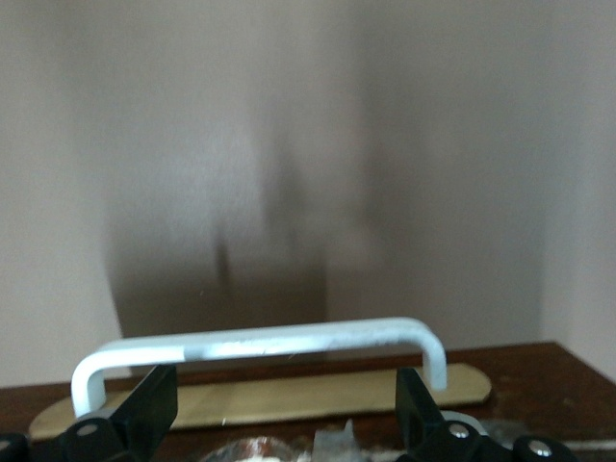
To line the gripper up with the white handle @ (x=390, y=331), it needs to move 1.8 inches right.
